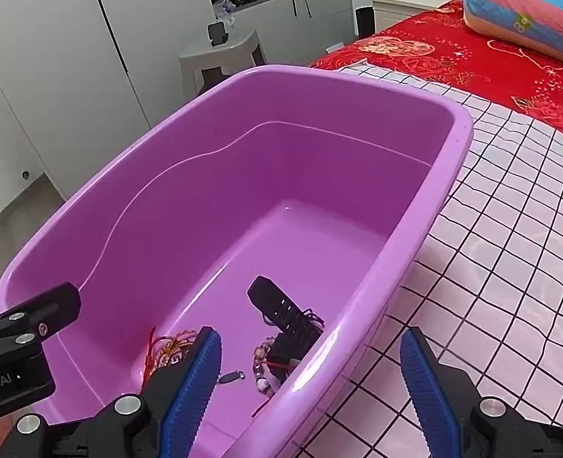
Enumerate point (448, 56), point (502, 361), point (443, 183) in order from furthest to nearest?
point (448, 56) → point (502, 361) → point (443, 183)

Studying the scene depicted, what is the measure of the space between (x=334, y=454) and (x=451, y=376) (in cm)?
23.5

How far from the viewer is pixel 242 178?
413 mm

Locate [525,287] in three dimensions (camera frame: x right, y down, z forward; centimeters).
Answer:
(26.9, 6.2, 32.4)

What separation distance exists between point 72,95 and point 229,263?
1.305 meters

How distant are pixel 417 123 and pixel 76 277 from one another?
0.330 meters

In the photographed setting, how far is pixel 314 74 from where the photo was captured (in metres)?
0.331

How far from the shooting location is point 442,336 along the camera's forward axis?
31.4 centimetres

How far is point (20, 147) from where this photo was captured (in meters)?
1.589

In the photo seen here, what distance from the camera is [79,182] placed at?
57.00 inches

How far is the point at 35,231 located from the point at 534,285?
1945 mm

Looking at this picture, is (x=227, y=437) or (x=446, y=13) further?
(x=446, y=13)

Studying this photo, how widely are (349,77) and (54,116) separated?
1.409m

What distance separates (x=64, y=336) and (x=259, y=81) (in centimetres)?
31.9

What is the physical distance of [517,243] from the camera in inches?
14.39

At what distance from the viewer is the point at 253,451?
4.73 inches

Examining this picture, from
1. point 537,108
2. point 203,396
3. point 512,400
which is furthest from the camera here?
point 537,108

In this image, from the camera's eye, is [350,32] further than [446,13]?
Yes

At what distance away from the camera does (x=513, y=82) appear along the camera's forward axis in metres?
0.648

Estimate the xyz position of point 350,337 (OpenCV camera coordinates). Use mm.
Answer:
(30, 47, 148)

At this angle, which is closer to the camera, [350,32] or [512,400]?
[512,400]

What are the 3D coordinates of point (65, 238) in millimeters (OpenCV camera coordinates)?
(-184, 5, 264)

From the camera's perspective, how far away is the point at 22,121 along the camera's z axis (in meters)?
1.130
